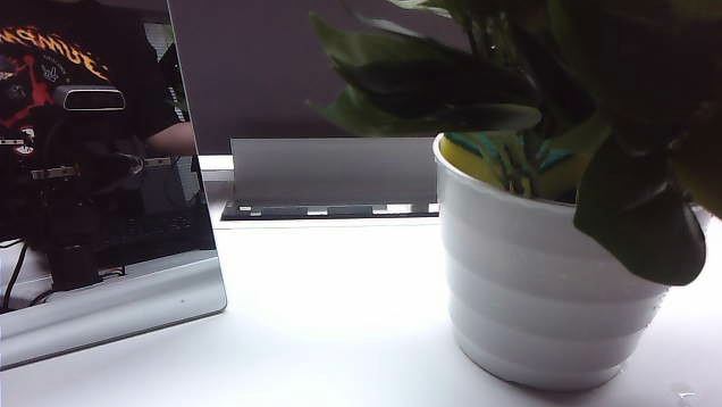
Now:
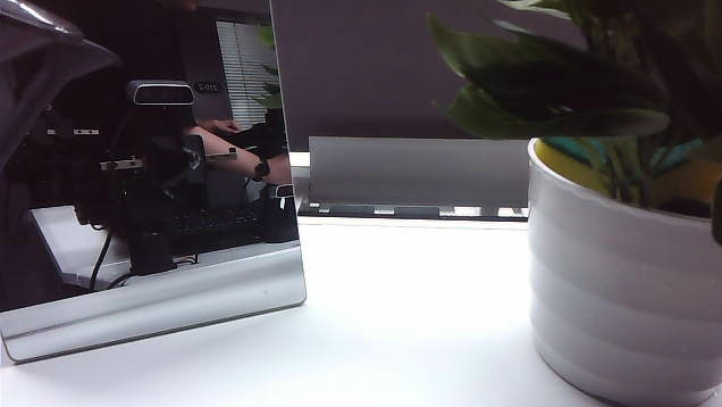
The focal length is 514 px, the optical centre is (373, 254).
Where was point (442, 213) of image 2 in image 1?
[375, 211]
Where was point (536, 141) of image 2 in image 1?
[441, 138]
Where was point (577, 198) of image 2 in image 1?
[476, 192]
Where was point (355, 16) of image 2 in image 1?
[274, 18]
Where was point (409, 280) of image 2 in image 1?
[336, 280]
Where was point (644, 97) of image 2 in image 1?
[518, 93]
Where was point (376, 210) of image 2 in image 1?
[309, 211]
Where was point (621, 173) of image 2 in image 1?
[510, 166]
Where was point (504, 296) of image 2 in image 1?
[429, 291]
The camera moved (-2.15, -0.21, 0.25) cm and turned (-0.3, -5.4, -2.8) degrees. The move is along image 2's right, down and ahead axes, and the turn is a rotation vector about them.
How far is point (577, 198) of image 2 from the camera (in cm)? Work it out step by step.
In image 1: (476, 192)
Lens distortion: small
Without the rotation = (476, 192) rotated by (0.3, 5.4, 2.8) degrees = (531, 194)
Parallax in x = 531 - 577 = -46 px
Pixels from centre = 531 - 373 = 158 px
Depth = (focal length * move right - pixels from centre * move ahead) / parallax = (514 * (-2.15) - 158 * 0.25) / (-46) = (-1105.1 - 39.5) / (-46) = -1144.6 / (-46) = 24.9 cm
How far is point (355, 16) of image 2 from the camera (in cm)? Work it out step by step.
In image 1: (274, 18)
Lens distortion: small
Without the rotation = (274, 18) rotated by (0.3, 5.4, 2.8) degrees = (335, 14)
Parallax in x = 335 - 355 = -20 px
Pixels from centre = 335 - 373 = -38 px
Depth = (focal length * move right - pixels from centre * move ahead) / parallax = (514 * (-2.15) - (-38) * 0.25) / (-20) = (-1105.1 - (-9.5)) / (-20) = -1095.6 / (-20) = 54.8 cm
